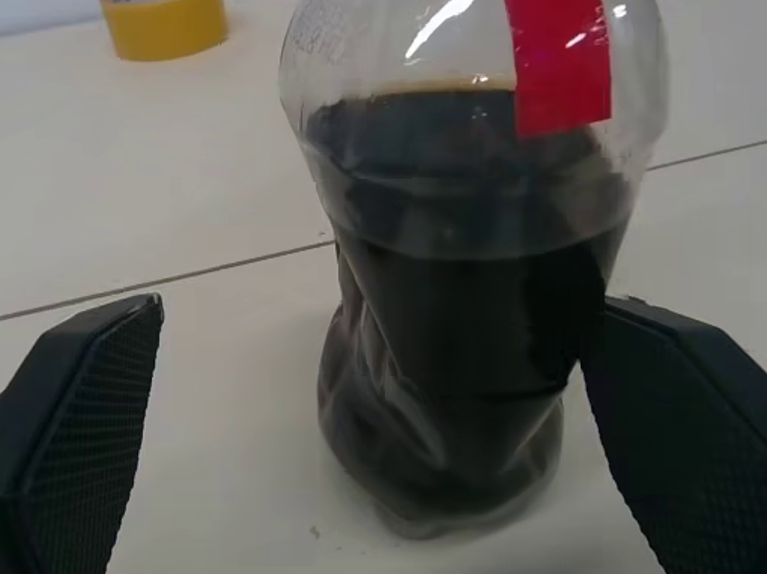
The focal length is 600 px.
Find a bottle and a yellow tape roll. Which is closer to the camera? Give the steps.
Bottle: pixel (524, 89), depth ≈ 6.5 cm
Yellow tape roll: pixel (163, 17), depth ≈ 40.4 cm
Comparison: 6.5 < 40.4
Closer: bottle
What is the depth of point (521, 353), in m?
0.091
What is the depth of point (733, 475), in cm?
6.3
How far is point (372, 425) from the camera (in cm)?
11.8
